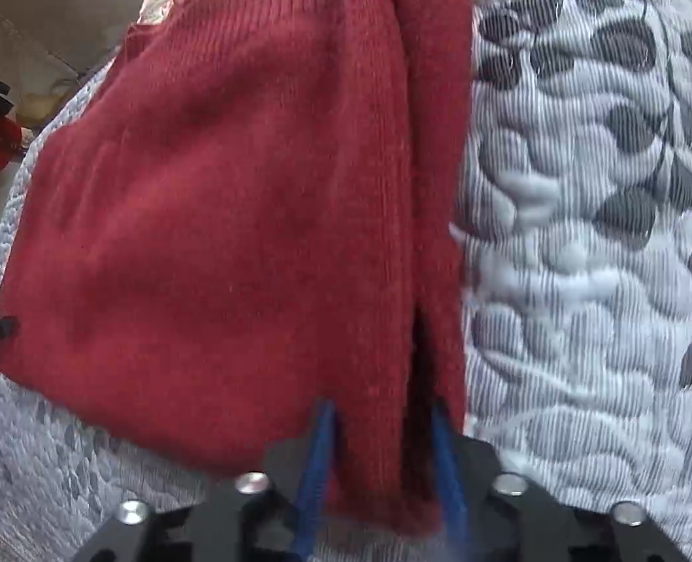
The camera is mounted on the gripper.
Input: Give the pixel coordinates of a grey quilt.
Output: (672, 275)
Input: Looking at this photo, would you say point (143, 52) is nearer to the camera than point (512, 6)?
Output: no
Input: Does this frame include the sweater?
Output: yes
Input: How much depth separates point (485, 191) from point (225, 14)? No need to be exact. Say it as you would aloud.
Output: five centimetres
